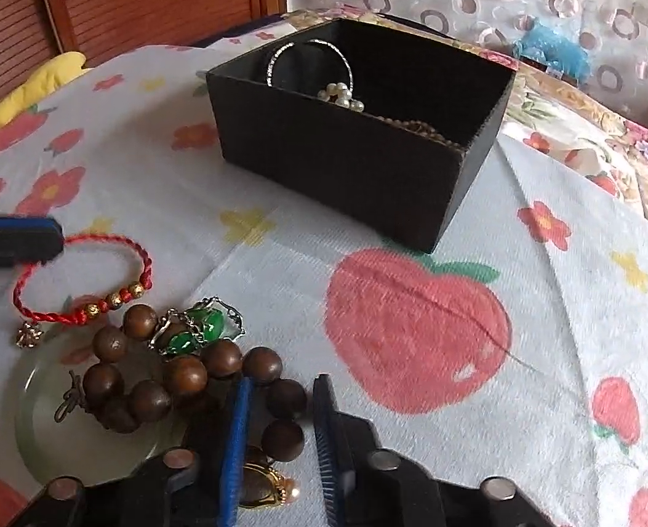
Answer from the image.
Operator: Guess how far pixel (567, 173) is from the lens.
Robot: 22.0 cm
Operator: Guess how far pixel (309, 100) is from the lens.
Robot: 14.3 cm
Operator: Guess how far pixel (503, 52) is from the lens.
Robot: 155.1 cm
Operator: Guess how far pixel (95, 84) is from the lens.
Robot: 30.2 cm
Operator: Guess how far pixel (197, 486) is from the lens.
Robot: 6.2 cm
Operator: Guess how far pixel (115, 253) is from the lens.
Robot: 16.3 cm
